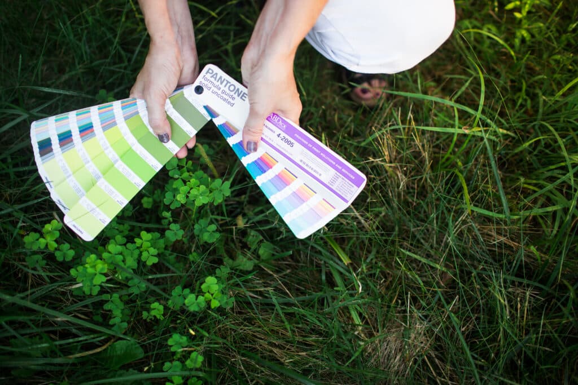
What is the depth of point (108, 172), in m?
0.819
